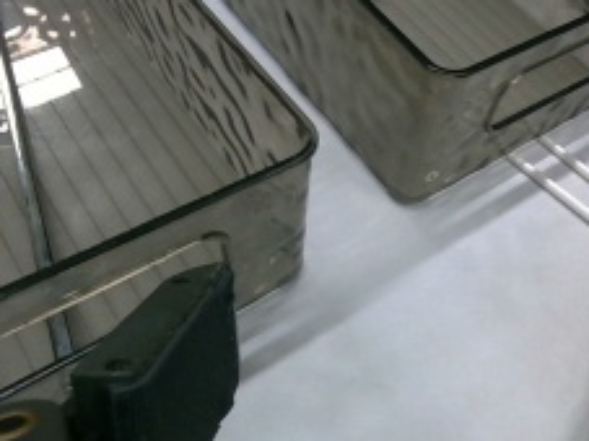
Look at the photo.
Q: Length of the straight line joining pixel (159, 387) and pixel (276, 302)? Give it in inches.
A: 5.9
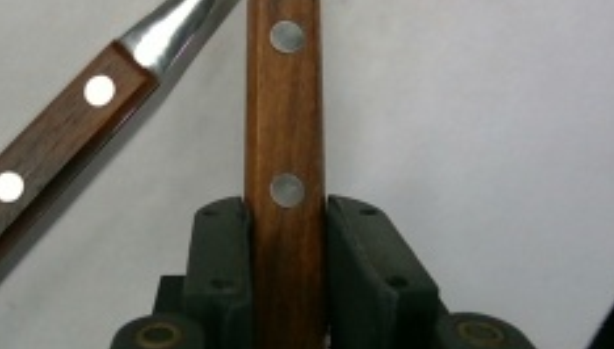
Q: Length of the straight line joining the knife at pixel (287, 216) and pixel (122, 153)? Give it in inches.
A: 2.0
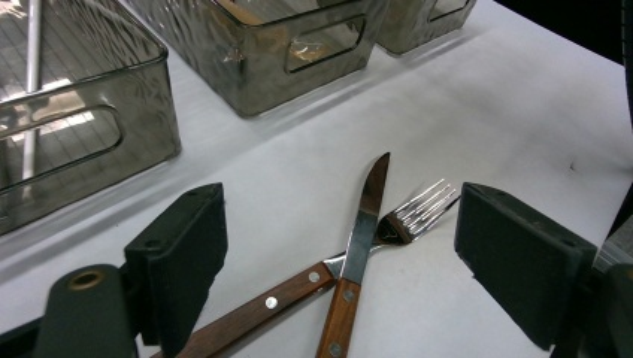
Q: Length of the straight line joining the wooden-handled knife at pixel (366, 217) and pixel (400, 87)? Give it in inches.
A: 6.4
